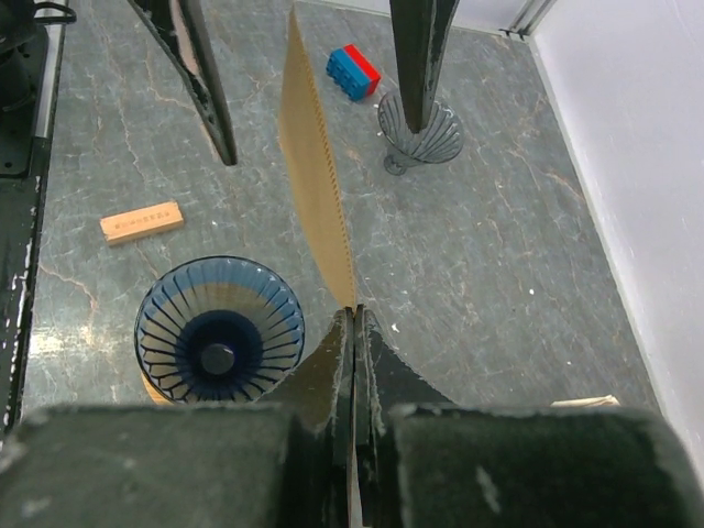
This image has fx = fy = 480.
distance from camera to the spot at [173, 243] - 49.3 centimeters
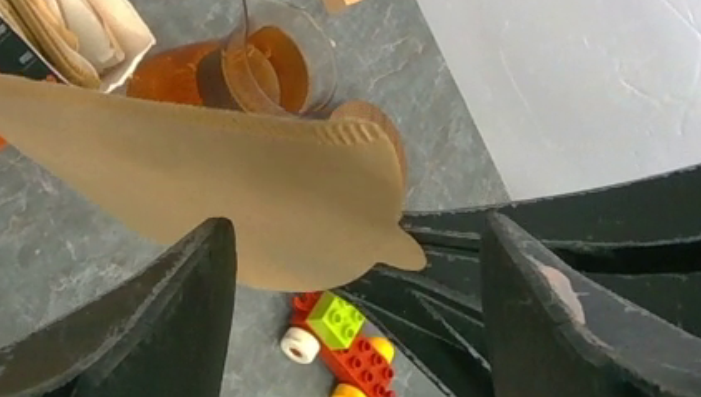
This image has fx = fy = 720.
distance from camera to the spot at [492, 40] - 75.8 centimeters
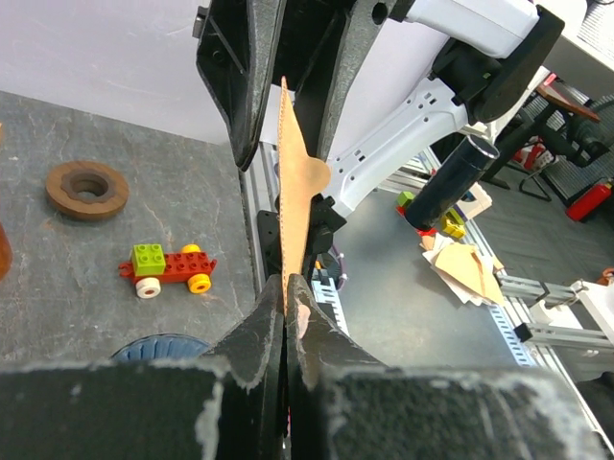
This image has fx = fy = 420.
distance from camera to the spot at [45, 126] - 60.2 centimeters
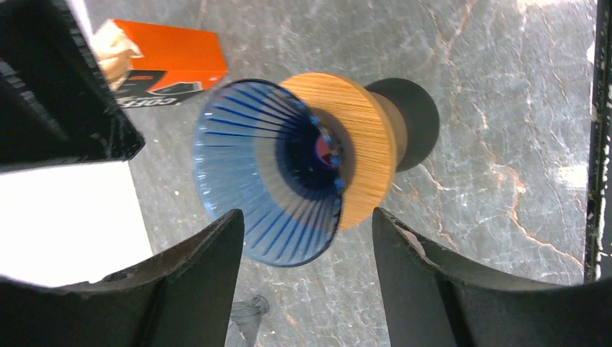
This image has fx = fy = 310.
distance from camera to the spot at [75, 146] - 11.9 centimeters
